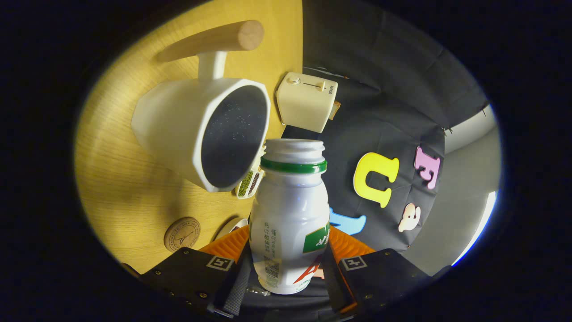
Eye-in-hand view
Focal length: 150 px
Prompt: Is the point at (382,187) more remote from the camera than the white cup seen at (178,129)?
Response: Yes.

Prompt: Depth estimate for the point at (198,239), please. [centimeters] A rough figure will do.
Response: Approximately 23cm.

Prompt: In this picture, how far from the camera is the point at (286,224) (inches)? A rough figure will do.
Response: Approximately 3in.

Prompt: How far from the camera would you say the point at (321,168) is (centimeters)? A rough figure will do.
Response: Approximately 8cm.

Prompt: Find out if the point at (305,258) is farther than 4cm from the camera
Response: Yes.

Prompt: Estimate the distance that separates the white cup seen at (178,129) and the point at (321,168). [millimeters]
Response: Approximately 81mm.

